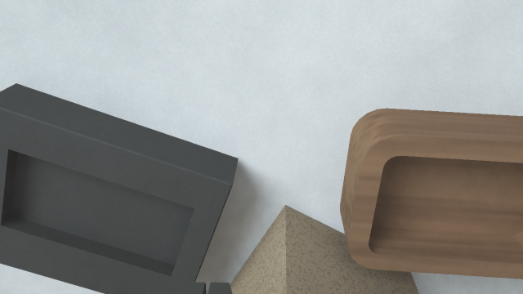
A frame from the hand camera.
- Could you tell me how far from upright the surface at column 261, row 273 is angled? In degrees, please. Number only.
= 0
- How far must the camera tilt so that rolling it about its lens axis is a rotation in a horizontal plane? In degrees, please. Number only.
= 26
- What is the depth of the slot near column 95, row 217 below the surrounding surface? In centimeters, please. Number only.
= 0.6
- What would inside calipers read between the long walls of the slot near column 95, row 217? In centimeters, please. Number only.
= 3.2
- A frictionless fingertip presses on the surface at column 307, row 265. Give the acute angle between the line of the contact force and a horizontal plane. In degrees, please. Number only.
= 0
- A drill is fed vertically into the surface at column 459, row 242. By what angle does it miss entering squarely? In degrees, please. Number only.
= 90
